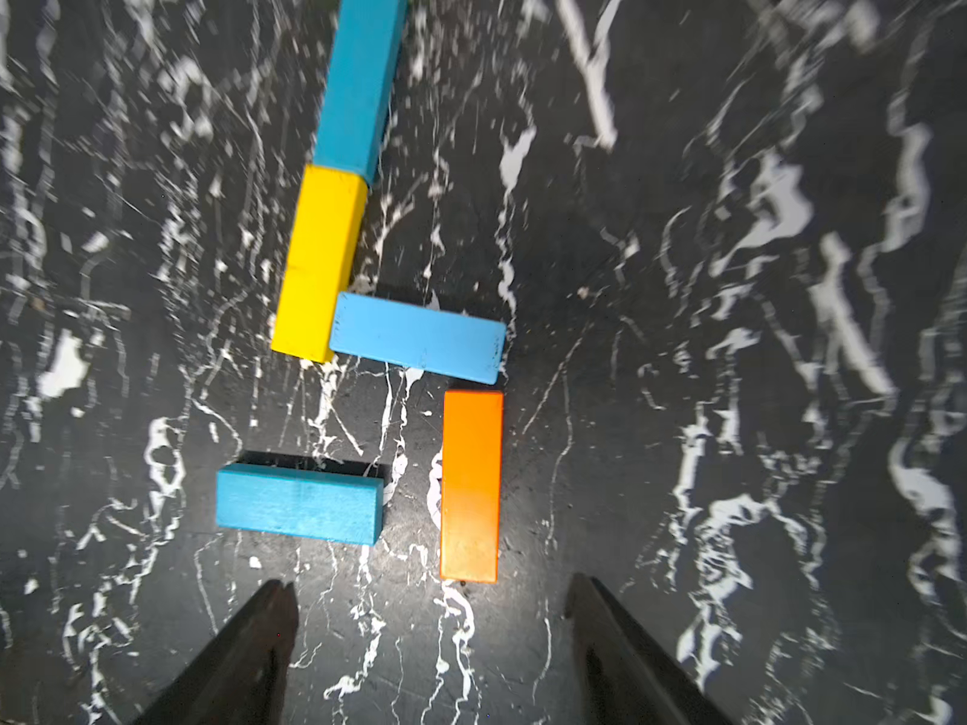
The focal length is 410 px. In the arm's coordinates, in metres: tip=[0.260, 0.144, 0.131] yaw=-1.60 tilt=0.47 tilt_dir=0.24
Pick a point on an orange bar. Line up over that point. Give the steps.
Orange bar: at (472, 409)
Where the gripper would land: (466, 474)
Error right in the picture ~ 0.002 m
Error up in the picture ~ 0.030 m
Picture right, in the arm's axes = (cos(yaw), sin(yaw)) = (cos(-1.60), sin(-1.60)) = (-0.029, -1.000)
Picture up, in the arm's axes = (-sin(yaw), cos(yaw)) = (1.000, -0.029)
Move = error right * picture right + error up * picture up = 0.002 * (-0.029, -1.000) + 0.030 * (1.000, -0.029) = (0.030, -0.003) m
Goal = tip + move = (0.260, 0.144) + (0.030, -0.003) = (0.290, 0.141) m
Distance to move = sqrt(0.030**2 + (-0.003)**2) = 0.030 m
Lined up before the move (within 0.02 m)? 0.030 >= 0.02, so no
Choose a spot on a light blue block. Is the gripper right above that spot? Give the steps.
Light blue block: at (448, 343)
Where the gripper would land: (466, 474)
Error right in the picture ~ -0.010 m
Error up in the picture ~ 0.060 m
Picture right, in the arm's axes = (cos(yaw), sin(yaw)) = (cos(-1.60), sin(-1.60)) = (-0.029, -1.000)
Picture up, in the arm's axes = (-sin(yaw), cos(yaw)) = (1.000, -0.029)
Move = error right * picture right + error up * picture up = -0.010 * (-0.029, -1.000) + 0.060 * (1.000, -0.029) = (0.060, 0.008) m
Goal = tip + move = (0.260, 0.144) + (0.060, 0.008) = (0.320, 0.152) m
Distance to move = sqrt(0.060**2 + 0.008**2) = 0.061 m
Lined up (within 0.02 m)? 0.061 >= 0.02, so no
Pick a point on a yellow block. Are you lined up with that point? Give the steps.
Yellow block: at (332, 200)
Where the gripper would land: (466, 474)
Error right in the picture ~ -0.069 m
Error up in the picture ~ 0.126 m
Picture right, in the arm's axes = (cos(yaw), sin(yaw)) = (cos(-1.60), sin(-1.60)) = (-0.029, -1.000)
Picture up, in the arm's axes = (-sin(yaw), cos(yaw)) = (1.000, -0.029)
Move = error right * picture right + error up * picture up = -0.069 * (-0.029, -1.000) + 0.126 * (1.000, -0.029) = (0.128, 0.065) m
Goal = tip + move = (0.260, 0.144) + (0.128, 0.065) = (0.388, 0.209) m
Distance to move = sqrt(0.128**2 + 0.065**2) = 0.144 m
Lined up (within 0.02 m)? 0.144 >= 0.02, so no
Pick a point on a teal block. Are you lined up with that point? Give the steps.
Teal block: at (368, 36)
Where the gripper would land: (466, 474)
Error right in the picture ~ -0.050 m
Error up in the picture ~ 0.198 m
Picture right, in the arm's axes = (cos(yaw), sin(yaw)) = (cos(-1.60), sin(-1.60)) = (-0.029, -1.000)
Picture up, in the arm's axes = (-sin(yaw), cos(yaw)) = (1.000, -0.029)
Move = error right * picture right + error up * picture up = -0.050 * (-0.029, -1.000) + 0.198 * (1.000, -0.029) = (0.199, 0.044) m
Goal = tip + move = (0.260, 0.144) + (0.199, 0.044) = (0.459, 0.188) m
Distance to move = sqrt(0.199**2 + 0.044**2) = 0.204 m
Lined up (within 0.02 m)? 0.204 >= 0.02, so no
